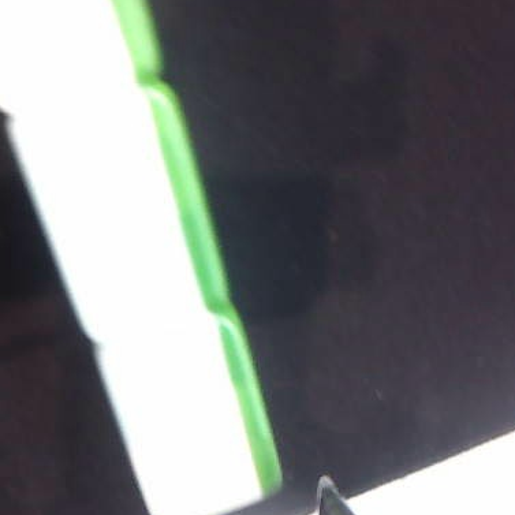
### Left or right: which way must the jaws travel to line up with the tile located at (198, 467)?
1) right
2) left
1

